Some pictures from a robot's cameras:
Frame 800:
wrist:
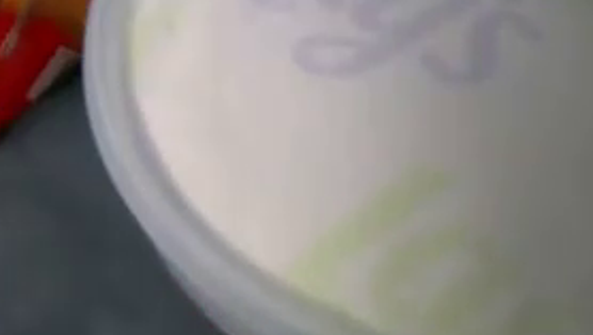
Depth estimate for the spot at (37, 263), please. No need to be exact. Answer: 0.32 m.
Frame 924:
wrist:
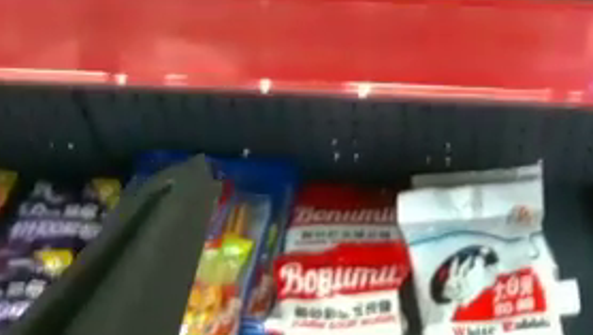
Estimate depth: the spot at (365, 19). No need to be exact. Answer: 0.27 m.
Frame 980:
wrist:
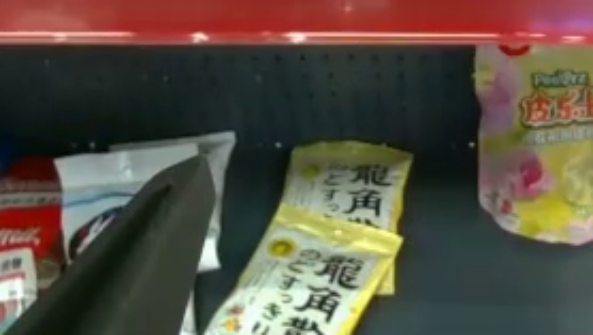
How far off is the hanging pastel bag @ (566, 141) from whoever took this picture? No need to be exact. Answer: 0.62 m.
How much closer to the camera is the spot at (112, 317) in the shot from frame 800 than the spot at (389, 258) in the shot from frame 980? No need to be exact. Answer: 0.36 m.
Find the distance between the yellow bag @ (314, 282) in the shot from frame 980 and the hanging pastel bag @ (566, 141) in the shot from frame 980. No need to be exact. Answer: 0.27 m.
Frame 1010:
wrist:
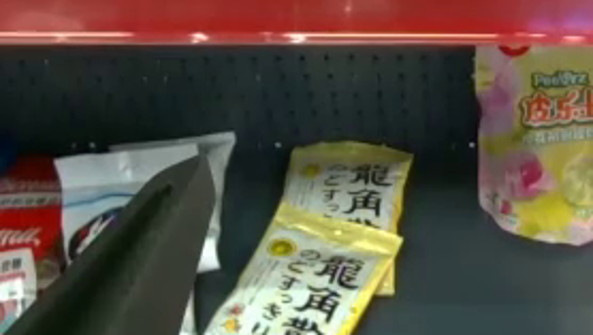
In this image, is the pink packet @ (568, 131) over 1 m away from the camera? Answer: Nope.
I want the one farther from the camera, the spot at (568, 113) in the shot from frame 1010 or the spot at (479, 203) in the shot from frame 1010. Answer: The spot at (479, 203) in the shot from frame 1010.
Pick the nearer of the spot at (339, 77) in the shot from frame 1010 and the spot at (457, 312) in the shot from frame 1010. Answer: The spot at (457, 312) in the shot from frame 1010.
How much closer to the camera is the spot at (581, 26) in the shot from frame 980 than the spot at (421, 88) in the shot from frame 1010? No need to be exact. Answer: 0.44 m.
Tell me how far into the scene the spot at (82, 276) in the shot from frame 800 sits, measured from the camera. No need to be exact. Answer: 0.31 m.
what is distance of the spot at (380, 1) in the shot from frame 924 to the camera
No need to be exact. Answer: 0.27 m.
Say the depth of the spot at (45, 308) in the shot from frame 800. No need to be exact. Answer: 0.31 m.
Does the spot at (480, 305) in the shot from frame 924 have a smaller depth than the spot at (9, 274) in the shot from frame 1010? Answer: Yep.
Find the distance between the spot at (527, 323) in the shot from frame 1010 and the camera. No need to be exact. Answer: 0.61 m.
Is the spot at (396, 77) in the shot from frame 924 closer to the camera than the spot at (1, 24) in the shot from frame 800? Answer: Yep.
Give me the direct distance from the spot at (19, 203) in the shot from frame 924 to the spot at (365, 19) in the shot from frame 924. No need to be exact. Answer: 0.62 m.
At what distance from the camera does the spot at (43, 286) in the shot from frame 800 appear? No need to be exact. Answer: 0.31 m.
